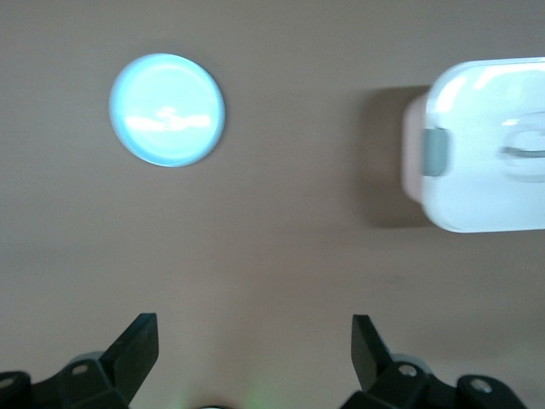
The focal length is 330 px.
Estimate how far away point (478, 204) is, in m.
0.471
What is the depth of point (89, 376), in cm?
10.1
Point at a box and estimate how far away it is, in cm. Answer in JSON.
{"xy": [477, 145], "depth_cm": 45.4}
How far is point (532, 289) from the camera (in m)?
0.669
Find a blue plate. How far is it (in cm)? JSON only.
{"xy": [168, 109], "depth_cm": 57.0}
